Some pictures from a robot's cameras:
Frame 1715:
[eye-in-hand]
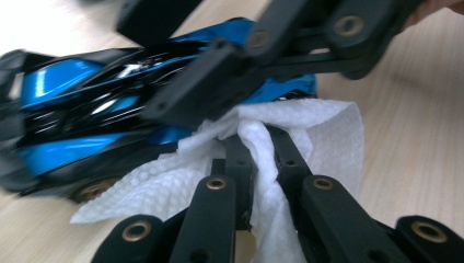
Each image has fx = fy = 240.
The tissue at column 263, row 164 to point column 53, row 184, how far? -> Roughly 2.8 inches in a straight line.
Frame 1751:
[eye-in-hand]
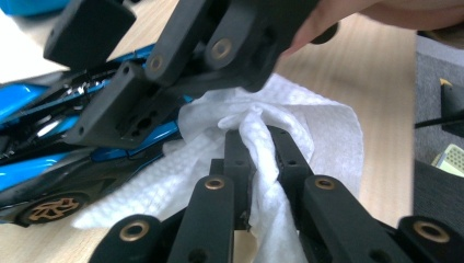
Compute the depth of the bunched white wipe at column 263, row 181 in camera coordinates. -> Roughly 2.9 inches from the viewpoint.
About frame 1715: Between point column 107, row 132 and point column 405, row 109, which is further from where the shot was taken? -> I think point column 405, row 109.
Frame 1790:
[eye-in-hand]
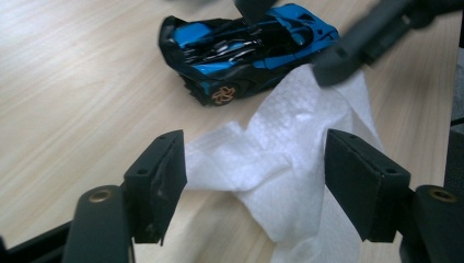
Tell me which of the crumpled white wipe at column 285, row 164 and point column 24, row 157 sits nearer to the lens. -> I'd say the crumpled white wipe at column 285, row 164.
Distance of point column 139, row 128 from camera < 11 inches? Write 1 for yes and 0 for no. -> 1
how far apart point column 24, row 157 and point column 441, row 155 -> Around 10.7 inches.
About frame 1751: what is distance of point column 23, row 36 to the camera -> The depth is 6.5 inches.
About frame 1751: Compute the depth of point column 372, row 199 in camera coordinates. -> 5.0 inches or so.
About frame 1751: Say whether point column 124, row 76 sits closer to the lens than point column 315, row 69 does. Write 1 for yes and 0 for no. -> 1
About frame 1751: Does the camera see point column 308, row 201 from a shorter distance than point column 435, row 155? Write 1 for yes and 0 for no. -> 1
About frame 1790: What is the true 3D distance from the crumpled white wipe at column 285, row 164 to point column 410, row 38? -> That's roughly 9.2 inches.
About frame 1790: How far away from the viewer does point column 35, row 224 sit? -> Its depth is about 4.9 inches.
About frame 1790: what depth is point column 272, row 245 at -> That's 5.0 inches.
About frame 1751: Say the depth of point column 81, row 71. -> Roughly 4.5 inches.
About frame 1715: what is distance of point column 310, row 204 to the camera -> Estimated at 2.4 inches.
